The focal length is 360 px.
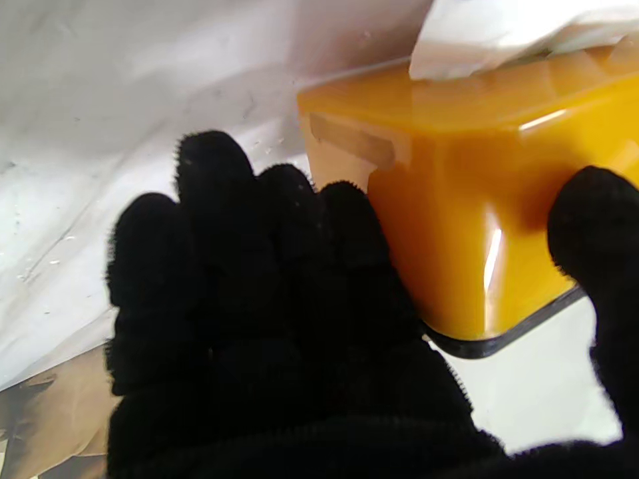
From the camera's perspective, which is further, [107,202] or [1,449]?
[1,449]

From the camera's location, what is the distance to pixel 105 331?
0.452 meters

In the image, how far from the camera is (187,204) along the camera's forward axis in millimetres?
102

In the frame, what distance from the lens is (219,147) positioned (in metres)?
0.108

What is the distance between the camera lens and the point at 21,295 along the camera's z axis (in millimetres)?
247

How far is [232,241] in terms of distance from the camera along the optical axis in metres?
0.097

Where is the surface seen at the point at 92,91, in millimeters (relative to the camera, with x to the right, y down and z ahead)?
(-72, -47, 121)

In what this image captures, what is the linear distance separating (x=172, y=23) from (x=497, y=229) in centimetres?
11.0

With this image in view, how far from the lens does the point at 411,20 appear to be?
149mm

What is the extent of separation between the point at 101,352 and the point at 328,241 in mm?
530

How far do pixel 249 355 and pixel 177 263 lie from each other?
0.094 feet

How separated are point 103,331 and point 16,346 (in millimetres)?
100

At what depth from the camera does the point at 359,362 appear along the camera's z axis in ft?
0.284

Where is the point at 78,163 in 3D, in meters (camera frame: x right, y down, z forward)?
(-0.095, -0.030, 0.150)

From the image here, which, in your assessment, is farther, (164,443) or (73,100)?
(73,100)

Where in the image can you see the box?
(520, 167)

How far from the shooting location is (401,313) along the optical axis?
0.094 metres

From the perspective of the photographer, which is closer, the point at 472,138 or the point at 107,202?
the point at 472,138
